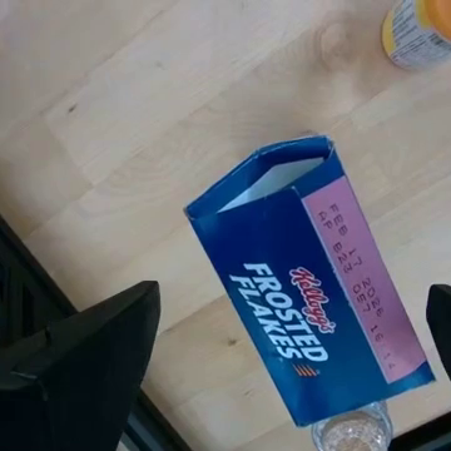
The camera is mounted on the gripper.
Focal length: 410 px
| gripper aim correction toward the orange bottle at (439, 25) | 1.9 inches right, then 2.9 inches up |
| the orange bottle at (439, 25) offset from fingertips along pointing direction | 1.9 inches |
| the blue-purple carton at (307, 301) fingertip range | 0.3 inches |
